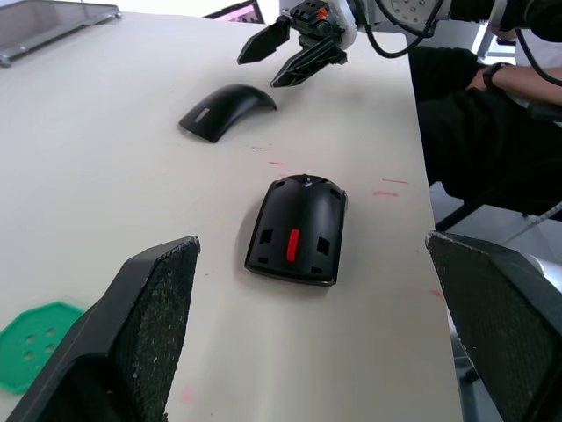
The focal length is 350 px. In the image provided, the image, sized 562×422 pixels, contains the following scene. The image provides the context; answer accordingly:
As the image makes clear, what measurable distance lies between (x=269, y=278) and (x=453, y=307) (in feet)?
0.461

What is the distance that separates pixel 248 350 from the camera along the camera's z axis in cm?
18.3

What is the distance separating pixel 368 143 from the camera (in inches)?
13.49

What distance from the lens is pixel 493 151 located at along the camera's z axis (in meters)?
0.826

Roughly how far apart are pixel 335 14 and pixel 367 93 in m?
0.106

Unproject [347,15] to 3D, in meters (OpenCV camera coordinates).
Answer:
(0.067, -0.207, 0.356)

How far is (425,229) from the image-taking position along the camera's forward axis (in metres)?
0.251

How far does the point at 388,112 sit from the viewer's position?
393mm

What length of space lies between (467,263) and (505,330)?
0.059 ft

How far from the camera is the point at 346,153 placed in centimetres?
33.1

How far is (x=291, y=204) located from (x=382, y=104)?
9.64 inches

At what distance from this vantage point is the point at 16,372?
0.169 meters

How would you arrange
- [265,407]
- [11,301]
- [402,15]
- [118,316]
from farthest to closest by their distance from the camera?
[402,15]
[11,301]
[265,407]
[118,316]

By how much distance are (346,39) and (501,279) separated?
366 millimetres

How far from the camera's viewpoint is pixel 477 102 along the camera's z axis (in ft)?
2.744

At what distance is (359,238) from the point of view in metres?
0.247

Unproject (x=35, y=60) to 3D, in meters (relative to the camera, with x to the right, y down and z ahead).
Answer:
(-0.393, -0.241, 0.531)

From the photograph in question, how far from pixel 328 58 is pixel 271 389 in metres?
0.340

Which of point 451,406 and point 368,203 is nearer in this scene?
point 451,406

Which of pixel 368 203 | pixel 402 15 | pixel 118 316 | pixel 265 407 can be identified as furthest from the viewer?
pixel 402 15

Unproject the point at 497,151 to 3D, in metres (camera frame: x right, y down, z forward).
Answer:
(0.517, -0.147, 0.823)

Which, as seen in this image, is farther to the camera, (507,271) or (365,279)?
(365,279)

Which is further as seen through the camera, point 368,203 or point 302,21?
point 302,21
